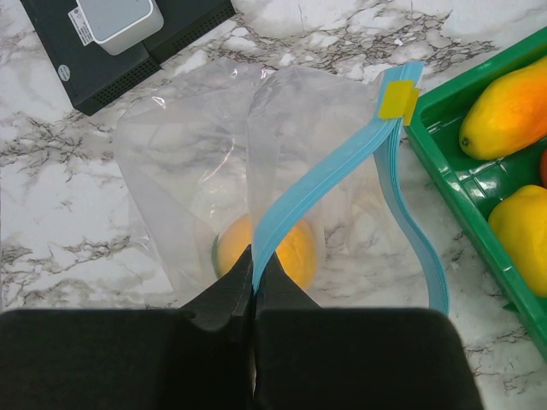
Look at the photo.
Q: Does the spot at x=478, y=272 appear closer to the camera than the spot at x=70, y=96 in this picture?
A: yes
Q: For my depth test, please say which of the spot at x=117, y=112 and the spot at x=177, y=335 is the farther object.
A: the spot at x=117, y=112
Q: What's the camera depth reading for the spot at x=475, y=189? No need to be exact.
A: 30 centimeters
Q: Please tell me the depth of the spot at x=460, y=114 as seen from the camera. No need to be exact.
A: 31 centimeters
Q: How far from the camera would you say the spot at x=185, y=27 is? No need to be exact.
A: 34 centimeters
